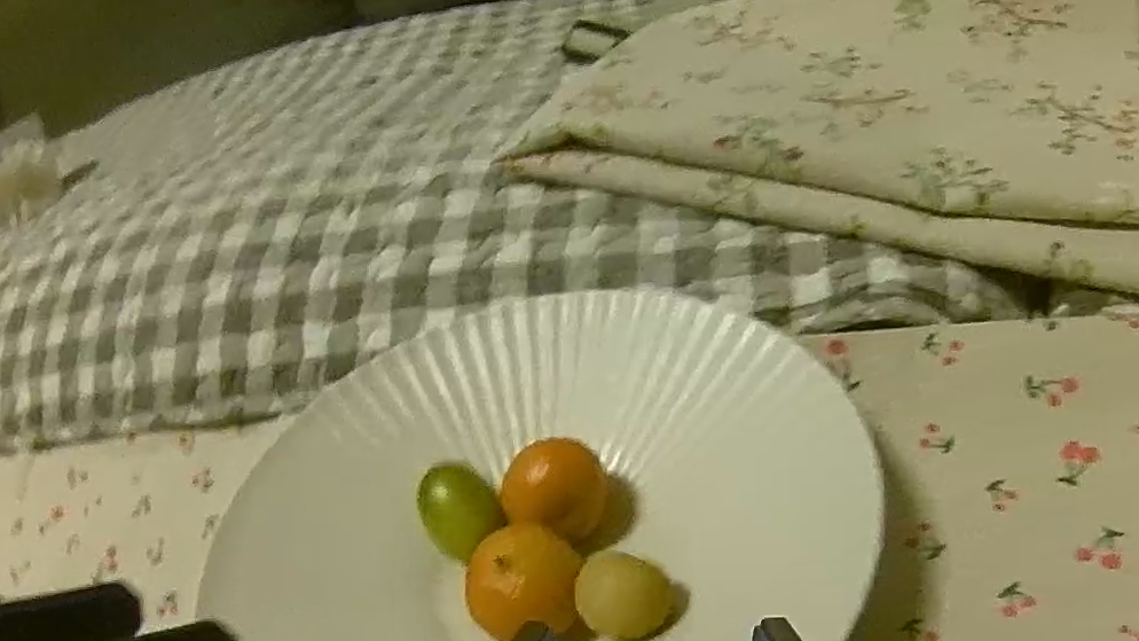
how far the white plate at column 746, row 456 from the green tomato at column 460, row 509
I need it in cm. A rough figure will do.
About 9cm apart.
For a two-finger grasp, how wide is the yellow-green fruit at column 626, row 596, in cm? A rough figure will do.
3cm
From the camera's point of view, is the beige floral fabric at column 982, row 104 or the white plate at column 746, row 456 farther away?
The beige floral fabric, it's more distant.
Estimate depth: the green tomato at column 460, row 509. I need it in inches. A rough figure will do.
Maybe 11in.
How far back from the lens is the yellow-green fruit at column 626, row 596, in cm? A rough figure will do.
The yellow-green fruit at column 626, row 596 sits about 24cm away.
